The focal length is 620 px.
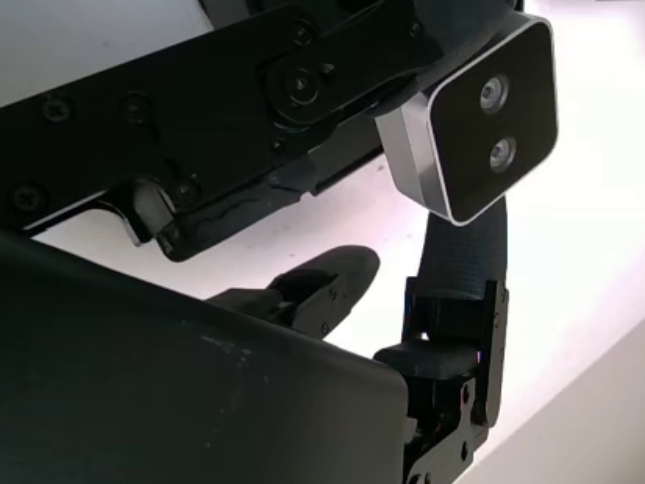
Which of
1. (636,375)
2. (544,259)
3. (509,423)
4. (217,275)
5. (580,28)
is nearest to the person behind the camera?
(217,275)

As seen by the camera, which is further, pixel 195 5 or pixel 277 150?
pixel 195 5

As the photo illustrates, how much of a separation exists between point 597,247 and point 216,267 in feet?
1.155

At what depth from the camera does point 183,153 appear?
0.082m

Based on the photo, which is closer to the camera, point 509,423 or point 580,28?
point 580,28

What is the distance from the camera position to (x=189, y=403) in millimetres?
68

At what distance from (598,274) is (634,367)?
1.733 ft

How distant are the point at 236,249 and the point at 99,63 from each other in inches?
3.69

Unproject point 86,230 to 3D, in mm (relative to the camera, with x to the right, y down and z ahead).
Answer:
(-73, -4, 195)

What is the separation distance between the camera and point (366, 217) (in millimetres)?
277

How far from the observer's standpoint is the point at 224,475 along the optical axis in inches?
2.86

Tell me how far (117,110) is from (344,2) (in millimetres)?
91

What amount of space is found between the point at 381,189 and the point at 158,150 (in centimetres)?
19.7

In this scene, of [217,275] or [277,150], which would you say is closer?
[277,150]

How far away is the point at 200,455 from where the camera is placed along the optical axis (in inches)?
2.75

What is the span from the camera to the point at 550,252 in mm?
427

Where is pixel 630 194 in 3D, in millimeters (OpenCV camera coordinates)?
(233, -36, 447)

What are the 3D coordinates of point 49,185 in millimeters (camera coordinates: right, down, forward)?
(-32, -7, 74)

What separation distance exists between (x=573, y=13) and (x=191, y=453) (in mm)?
269

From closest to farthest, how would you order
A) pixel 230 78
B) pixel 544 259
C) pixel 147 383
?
pixel 147 383
pixel 230 78
pixel 544 259

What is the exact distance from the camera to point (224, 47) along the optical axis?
0.275 feet

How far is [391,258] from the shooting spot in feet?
1.019

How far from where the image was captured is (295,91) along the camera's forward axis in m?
0.088
